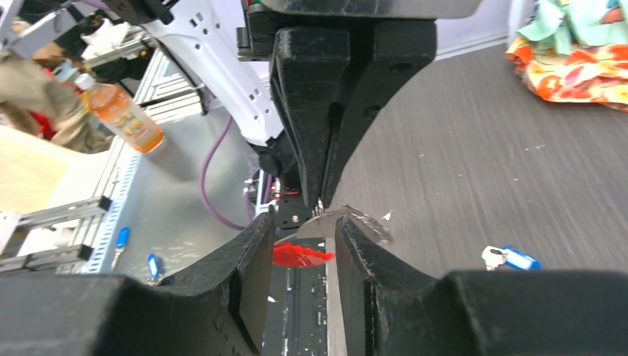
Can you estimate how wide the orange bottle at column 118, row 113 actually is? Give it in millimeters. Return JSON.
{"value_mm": 78}
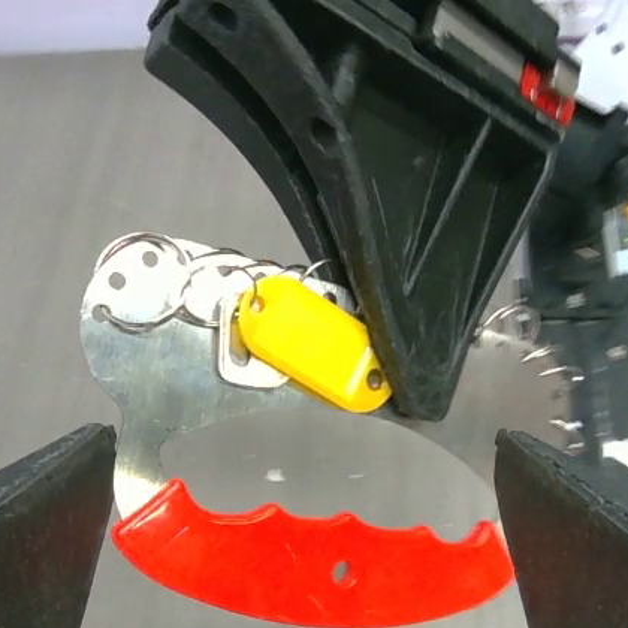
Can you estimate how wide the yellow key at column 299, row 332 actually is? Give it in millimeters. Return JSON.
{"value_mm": 22}
